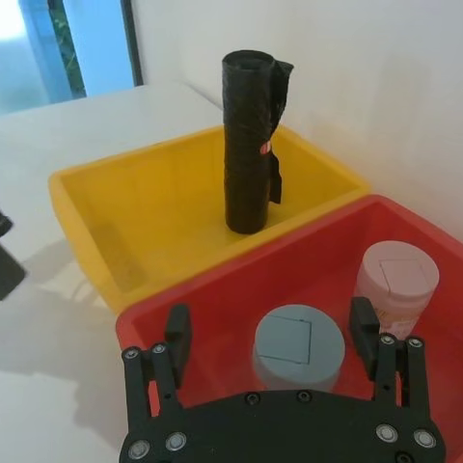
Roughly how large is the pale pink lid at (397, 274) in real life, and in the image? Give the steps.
Real size ≈ 4.7 cm
Opposite edges: (362, 265), (437, 284)
Size in the image = √((437 - 362)² + (284 - 265)²) = 77 px
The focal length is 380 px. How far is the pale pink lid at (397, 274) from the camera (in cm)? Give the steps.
Depth = focal length × real size / size in the image = 380 × 4.7 / 77 = 23.2 cm
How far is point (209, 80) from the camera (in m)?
0.602
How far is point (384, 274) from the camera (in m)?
0.240
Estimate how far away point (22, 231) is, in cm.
37.5
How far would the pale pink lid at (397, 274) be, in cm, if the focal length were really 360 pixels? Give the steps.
Depth = focal length × real size / size in the image = 360 × 4.7 / 77 = 22.0 cm
